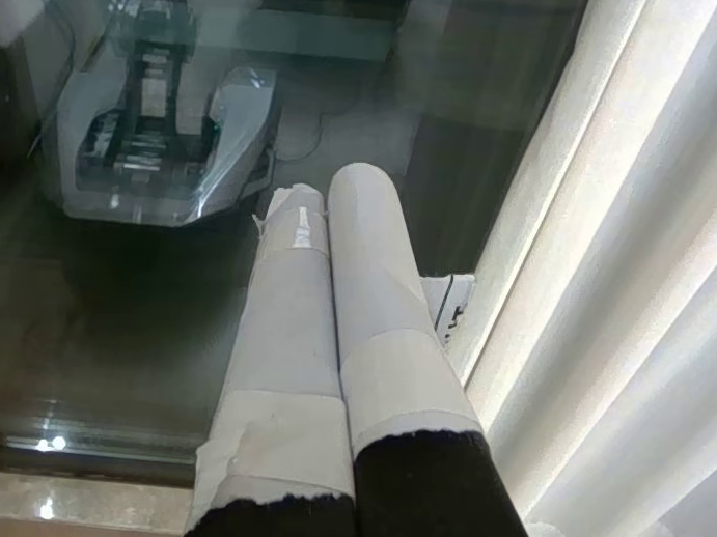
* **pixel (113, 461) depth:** 44 inches.
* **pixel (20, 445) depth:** 43 inches.
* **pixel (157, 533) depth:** 42 inches.
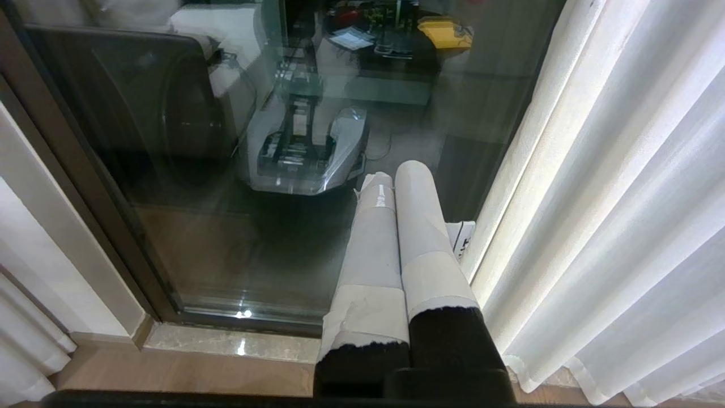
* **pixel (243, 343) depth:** 44 inches.
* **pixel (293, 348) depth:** 44 inches.
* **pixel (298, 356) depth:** 43 inches.
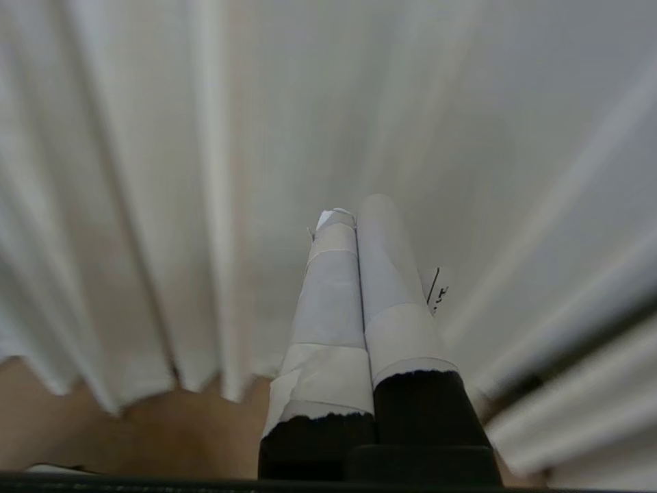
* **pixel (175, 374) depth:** 40 inches.
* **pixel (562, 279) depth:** 25 inches.
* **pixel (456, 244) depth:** 25 inches.
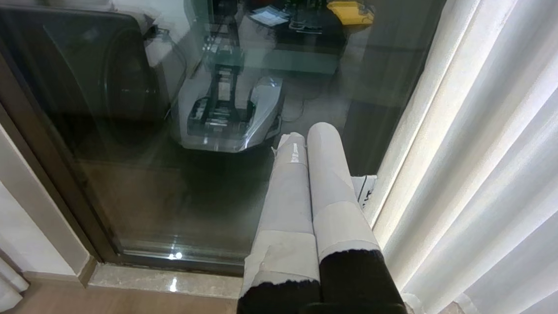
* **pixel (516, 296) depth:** 35 inches.
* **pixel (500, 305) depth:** 37 inches.
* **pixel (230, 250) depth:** 44 inches.
